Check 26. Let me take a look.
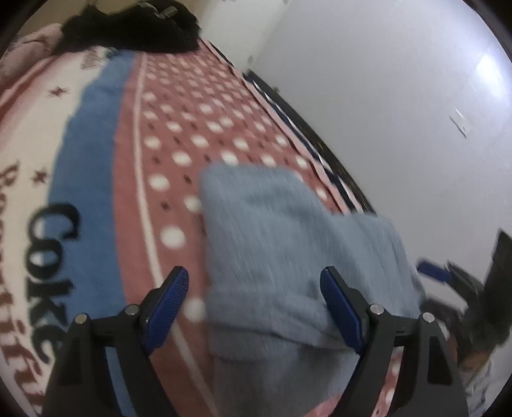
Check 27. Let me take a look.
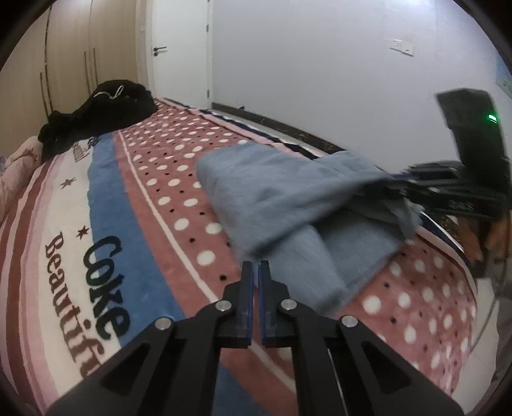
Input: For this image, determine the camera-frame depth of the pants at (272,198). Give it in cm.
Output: 14.2
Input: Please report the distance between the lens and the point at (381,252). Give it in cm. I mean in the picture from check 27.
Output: 16.3
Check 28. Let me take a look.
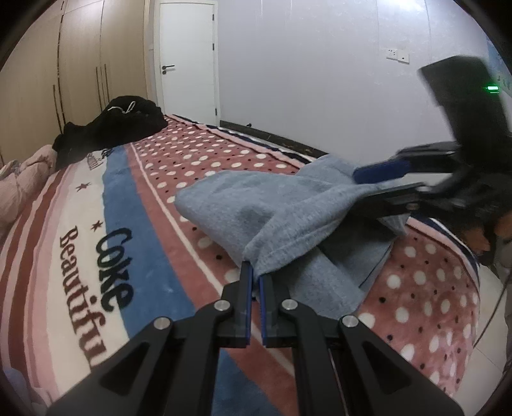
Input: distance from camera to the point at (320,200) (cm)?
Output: 12.4
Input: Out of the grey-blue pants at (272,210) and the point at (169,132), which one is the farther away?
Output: point at (169,132)
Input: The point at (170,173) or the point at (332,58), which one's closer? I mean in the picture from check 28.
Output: point at (170,173)
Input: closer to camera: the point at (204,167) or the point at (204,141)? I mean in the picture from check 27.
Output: point at (204,167)
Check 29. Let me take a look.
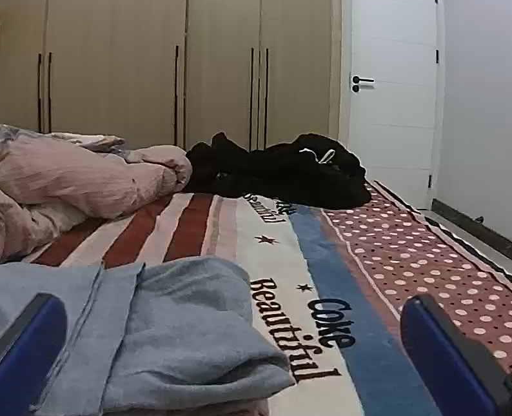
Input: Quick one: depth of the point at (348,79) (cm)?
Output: 274.1
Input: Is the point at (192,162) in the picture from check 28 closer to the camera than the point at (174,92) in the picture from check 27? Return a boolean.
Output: true
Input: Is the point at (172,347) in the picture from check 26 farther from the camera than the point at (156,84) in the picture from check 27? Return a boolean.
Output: false
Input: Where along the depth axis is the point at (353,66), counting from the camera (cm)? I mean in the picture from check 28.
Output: 101.0
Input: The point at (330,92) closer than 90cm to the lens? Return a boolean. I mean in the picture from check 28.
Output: false
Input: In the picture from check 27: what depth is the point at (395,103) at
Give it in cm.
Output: 92.4
